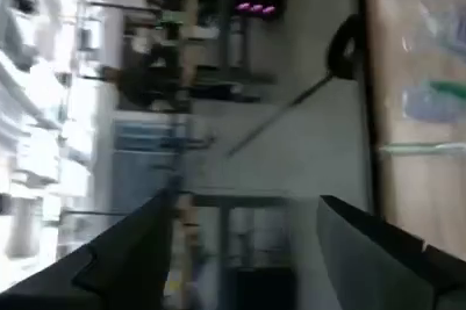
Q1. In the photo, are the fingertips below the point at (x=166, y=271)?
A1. no

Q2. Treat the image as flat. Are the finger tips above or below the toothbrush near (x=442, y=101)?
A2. below

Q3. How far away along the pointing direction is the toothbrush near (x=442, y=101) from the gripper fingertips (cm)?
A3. 33.1 cm

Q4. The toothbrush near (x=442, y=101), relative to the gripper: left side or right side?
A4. right

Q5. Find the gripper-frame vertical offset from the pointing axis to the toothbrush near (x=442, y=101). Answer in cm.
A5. down 4.0 cm

